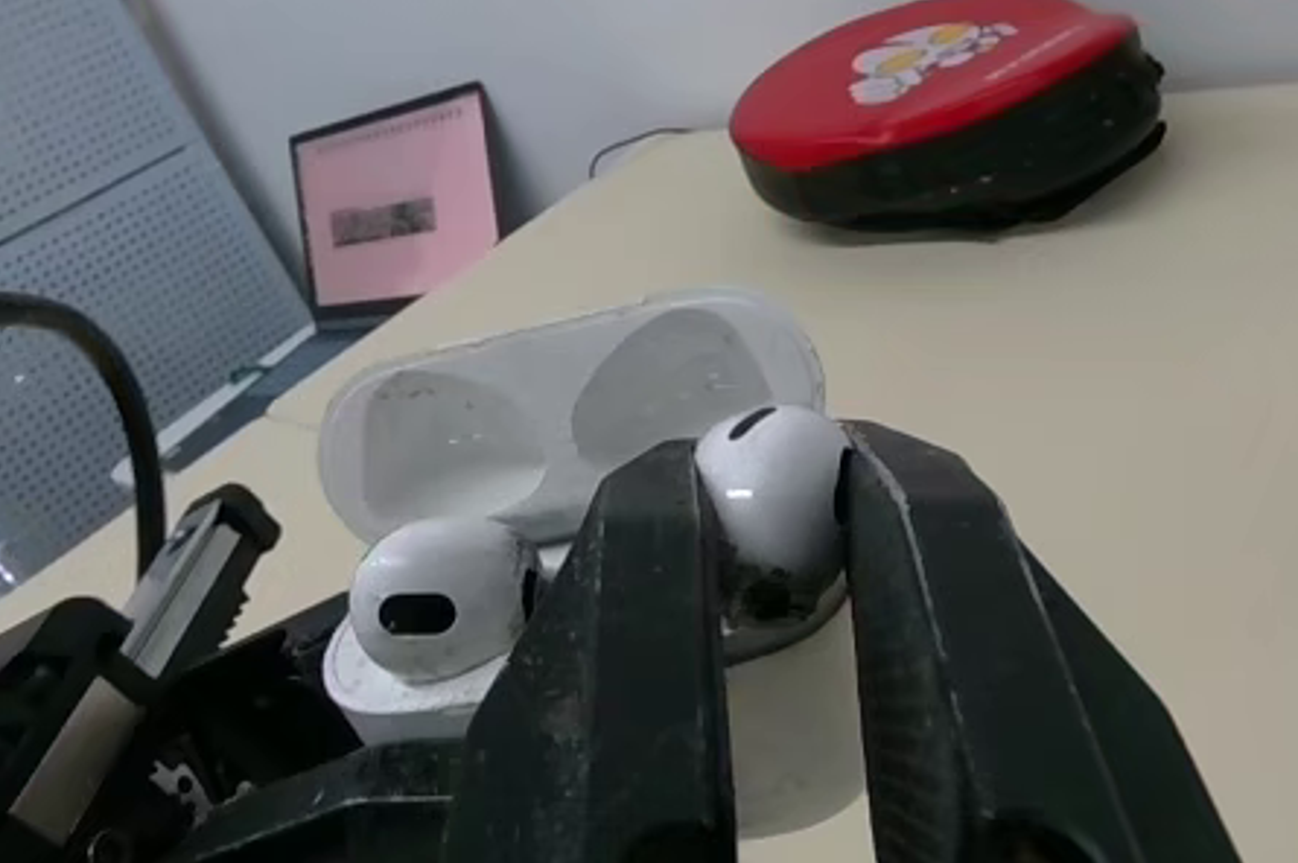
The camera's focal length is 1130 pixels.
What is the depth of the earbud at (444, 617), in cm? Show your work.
Actual size ≈ 1.6 cm
Endpoints: (444, 520), (444, 677)
Size in pixels = 677 - 520 = 157 px
Distance from the camera = focal length · actual size / size in pixels = 1130 · 1.6 / 157 = 11.5 cm
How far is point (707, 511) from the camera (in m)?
0.087
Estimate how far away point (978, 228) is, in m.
0.631
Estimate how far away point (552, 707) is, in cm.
6.4
